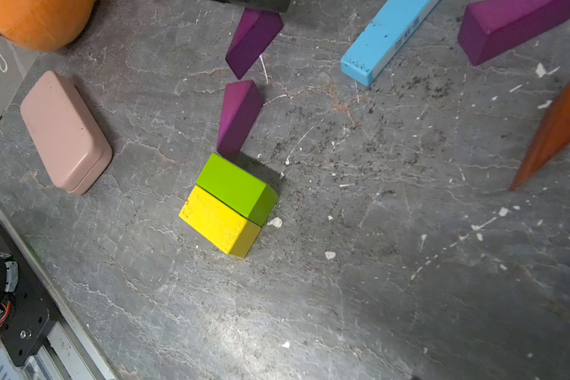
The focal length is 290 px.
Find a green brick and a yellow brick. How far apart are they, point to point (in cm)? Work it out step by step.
Green brick: at (230, 183), depth ≈ 23.1 cm
Yellow brick: at (215, 220), depth ≈ 23.0 cm
Offset across the image ≈ 3.0 cm
Depth offset = 23.1 - 23.0 = 0.1 cm
Straight-line distance = sqrt(offset across the image^2 + depth offset^2) = sqrt(3.0^2 + 0.1^2) = 3.0 cm
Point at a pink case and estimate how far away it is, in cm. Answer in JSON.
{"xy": [72, 145], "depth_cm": 31.6}
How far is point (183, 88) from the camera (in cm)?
31.3
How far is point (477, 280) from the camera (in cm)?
18.4
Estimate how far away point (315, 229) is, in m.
0.229
